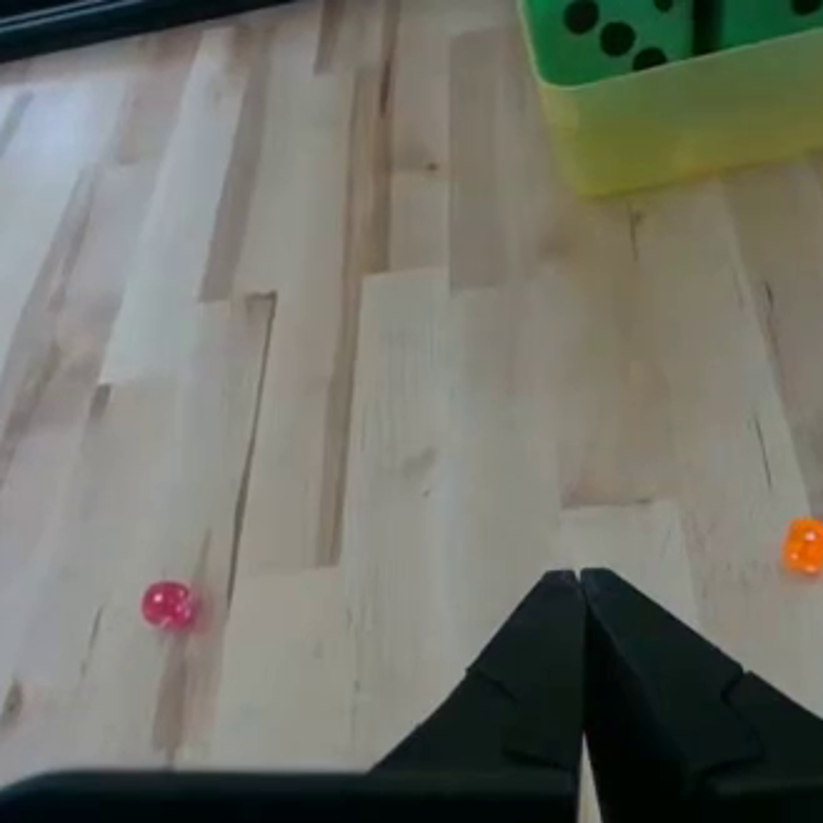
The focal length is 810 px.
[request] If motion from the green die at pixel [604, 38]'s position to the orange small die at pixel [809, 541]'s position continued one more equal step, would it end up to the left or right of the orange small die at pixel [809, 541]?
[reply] right
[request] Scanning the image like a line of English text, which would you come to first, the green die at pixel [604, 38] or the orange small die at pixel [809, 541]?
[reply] the green die
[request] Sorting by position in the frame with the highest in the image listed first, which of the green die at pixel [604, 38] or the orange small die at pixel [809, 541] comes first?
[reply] the green die
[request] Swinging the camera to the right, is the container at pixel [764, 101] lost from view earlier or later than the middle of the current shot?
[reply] later
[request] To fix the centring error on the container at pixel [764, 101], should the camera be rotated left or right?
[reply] right
